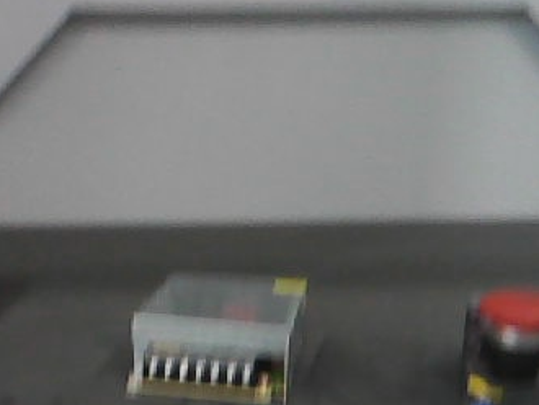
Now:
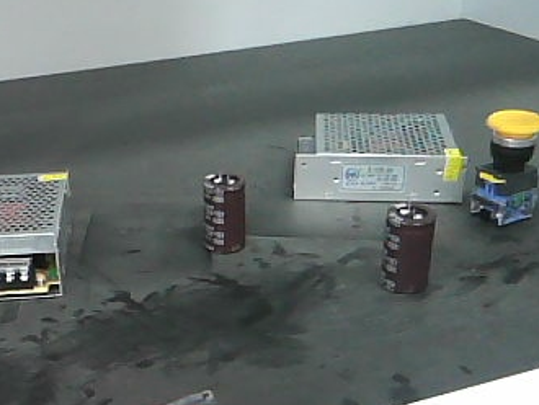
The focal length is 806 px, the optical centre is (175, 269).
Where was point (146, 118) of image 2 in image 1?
[392, 263]
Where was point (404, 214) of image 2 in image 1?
out of view
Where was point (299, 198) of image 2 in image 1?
out of view
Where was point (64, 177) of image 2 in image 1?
[301, 286]
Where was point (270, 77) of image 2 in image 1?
[537, 243]
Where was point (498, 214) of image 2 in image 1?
out of view
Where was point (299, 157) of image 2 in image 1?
out of view
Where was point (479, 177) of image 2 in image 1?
out of view
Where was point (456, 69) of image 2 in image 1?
out of view
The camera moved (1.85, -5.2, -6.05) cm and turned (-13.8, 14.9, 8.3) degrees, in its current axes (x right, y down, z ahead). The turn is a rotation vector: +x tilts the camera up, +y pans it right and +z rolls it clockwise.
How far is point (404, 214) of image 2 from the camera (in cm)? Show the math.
In image 1: out of view, so can't triangulate
Estimated depth ≈ 49.9 cm
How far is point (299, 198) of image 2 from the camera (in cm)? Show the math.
In image 1: out of view, so can't triangulate
Estimated depth ≈ 64.7 cm
